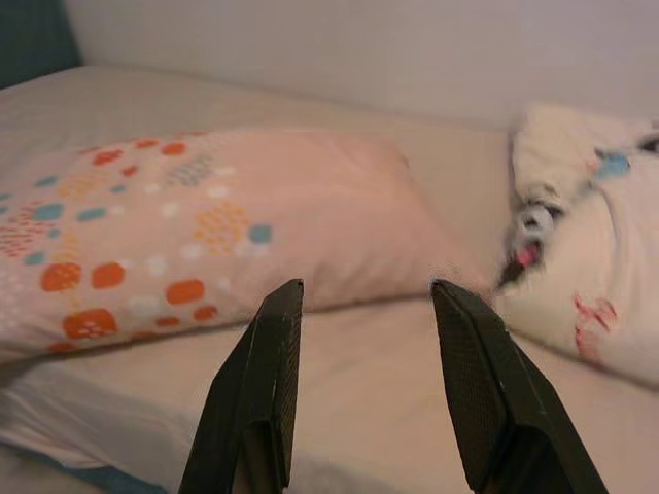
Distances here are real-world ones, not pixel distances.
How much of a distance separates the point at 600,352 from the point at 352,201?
0.996 ft

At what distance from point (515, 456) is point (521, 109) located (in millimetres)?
967

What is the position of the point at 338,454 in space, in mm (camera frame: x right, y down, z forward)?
(8, 184, 358)

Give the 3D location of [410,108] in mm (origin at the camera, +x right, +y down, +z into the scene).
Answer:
(189, -309, 974)

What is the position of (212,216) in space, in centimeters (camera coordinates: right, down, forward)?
(-12.4, -2.6, 44.4)

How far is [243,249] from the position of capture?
43.6 centimetres

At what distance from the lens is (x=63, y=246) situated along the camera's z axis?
414 mm

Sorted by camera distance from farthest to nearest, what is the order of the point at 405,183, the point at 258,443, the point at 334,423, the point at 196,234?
1. the point at 405,183
2. the point at 196,234
3. the point at 334,423
4. the point at 258,443

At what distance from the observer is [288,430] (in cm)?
8.0

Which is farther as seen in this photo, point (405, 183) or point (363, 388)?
point (405, 183)

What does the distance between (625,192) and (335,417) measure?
44.3cm

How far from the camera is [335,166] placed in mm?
506

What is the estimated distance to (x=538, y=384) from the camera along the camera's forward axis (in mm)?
72

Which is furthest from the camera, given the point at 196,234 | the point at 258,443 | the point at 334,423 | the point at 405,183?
the point at 405,183

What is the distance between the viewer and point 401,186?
506mm

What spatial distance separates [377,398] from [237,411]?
14.19 inches

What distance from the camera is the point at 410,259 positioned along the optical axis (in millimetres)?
475

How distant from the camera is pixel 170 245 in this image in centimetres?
42.5

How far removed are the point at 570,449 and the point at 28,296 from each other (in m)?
0.459

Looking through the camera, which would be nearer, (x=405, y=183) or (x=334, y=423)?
(x=334, y=423)

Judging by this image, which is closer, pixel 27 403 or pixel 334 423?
pixel 334 423

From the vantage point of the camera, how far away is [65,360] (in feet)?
1.424

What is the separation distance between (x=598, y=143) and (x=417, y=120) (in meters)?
0.365
